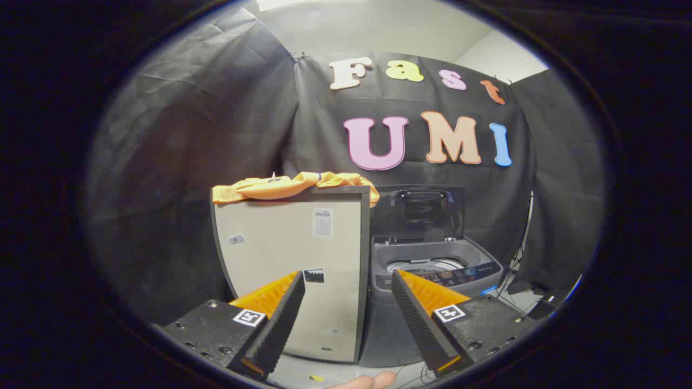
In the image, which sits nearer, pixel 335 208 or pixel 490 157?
pixel 335 208

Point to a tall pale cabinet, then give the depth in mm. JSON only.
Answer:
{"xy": [294, 254], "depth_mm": 344}

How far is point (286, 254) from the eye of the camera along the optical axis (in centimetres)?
34.5

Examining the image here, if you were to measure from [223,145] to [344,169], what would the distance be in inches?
22.96

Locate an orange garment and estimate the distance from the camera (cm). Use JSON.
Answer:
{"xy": [289, 186], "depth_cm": 29.2}

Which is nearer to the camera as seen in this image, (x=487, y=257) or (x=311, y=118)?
(x=487, y=257)

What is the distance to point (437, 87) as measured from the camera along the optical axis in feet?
2.424

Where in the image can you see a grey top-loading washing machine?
[432,270]

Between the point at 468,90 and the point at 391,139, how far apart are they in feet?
2.343

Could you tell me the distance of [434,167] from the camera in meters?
0.813

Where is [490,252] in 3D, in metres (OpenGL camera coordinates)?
(0.863, -0.359, -0.803)

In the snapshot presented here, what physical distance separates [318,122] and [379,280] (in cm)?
89.5

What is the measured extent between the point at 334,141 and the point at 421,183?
50.7 cm

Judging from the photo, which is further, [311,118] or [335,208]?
[311,118]

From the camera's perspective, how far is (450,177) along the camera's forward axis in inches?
31.79

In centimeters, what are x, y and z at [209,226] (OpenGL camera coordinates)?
(-46.0, -9.2, -43.7)

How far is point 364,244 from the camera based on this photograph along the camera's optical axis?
33.4 centimetres

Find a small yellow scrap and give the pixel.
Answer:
[316, 377]

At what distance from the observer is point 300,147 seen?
87.9cm

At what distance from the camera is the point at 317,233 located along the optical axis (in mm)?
334

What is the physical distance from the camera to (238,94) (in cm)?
45.3
